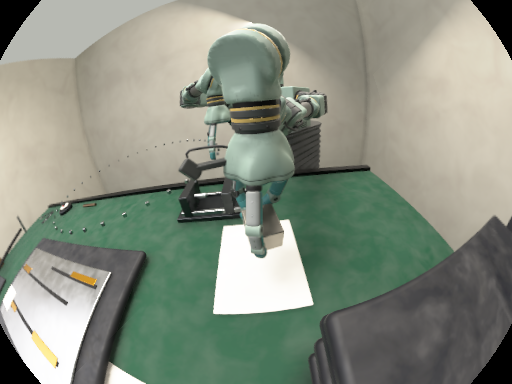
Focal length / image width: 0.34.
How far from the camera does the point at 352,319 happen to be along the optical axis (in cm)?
8.9

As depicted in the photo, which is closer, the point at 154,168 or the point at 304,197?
the point at 304,197

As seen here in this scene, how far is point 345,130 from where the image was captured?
2.102m

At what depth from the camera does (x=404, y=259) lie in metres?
0.249

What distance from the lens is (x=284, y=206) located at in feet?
1.526

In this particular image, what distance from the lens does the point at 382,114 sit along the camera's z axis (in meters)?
1.633

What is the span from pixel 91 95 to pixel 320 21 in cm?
347.1

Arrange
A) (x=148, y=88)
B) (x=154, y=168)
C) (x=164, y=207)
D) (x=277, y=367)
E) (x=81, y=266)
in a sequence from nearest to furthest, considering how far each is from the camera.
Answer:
(x=277, y=367), (x=81, y=266), (x=164, y=207), (x=148, y=88), (x=154, y=168)

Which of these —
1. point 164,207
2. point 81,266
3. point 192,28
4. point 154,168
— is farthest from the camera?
point 154,168

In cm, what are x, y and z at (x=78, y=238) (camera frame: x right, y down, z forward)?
(-64.7, 17.0, 37.7)

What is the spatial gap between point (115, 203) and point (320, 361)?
0.823 metres

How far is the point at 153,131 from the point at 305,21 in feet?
8.126

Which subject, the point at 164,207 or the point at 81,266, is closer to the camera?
the point at 81,266

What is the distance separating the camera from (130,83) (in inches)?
62.86

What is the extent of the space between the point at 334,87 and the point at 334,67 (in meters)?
0.281

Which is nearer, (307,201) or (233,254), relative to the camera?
(233,254)

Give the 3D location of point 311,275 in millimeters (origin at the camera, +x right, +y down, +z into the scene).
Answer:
(99, 149, 275)

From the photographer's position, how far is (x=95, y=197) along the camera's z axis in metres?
0.620

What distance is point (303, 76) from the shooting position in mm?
1746

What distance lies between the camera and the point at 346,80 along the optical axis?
174.3 cm

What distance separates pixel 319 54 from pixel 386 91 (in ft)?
3.094

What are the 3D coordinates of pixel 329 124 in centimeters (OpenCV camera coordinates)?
(98.5, -90.5, 206.4)

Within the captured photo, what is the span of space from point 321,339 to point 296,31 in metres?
2.508
